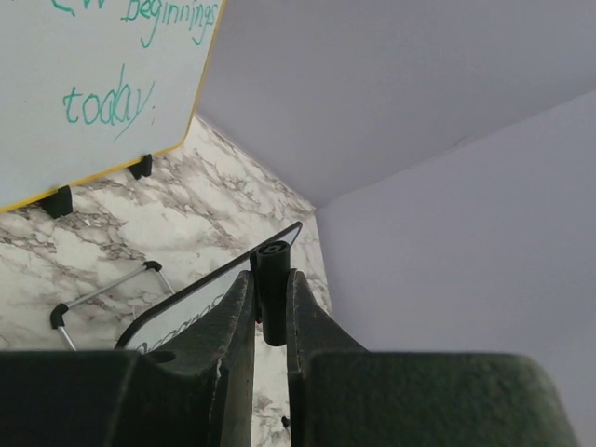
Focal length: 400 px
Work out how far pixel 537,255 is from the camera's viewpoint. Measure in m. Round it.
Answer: It's roughly 0.81 metres from the lens.
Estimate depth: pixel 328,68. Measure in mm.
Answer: I'd estimate 727 millimetres.
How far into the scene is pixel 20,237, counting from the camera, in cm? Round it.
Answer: Somewhere near 39 centimetres.
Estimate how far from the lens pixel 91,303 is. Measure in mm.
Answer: About 428 millimetres from the camera.
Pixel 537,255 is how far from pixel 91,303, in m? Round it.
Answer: Looks like 0.80 metres.
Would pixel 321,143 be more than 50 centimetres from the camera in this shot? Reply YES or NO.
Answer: YES.
